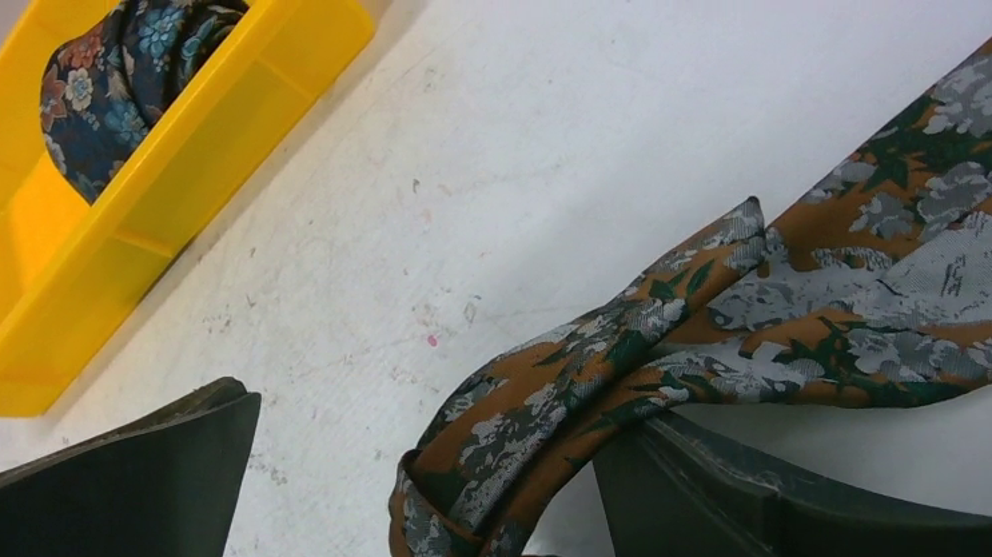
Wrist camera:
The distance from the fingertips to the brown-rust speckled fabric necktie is 12.1 cm.
